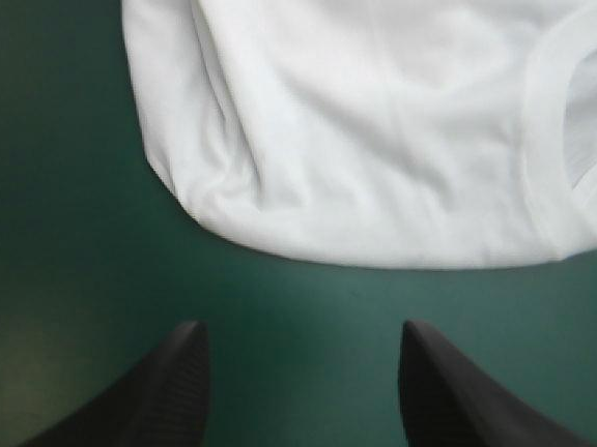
Say how the jaws should travel, in their own frame, to arrive at the T-shirt @ (380, 133). Answer: 3.7 centimeters right / 2.4 centimeters up / 14.8 centimeters forward
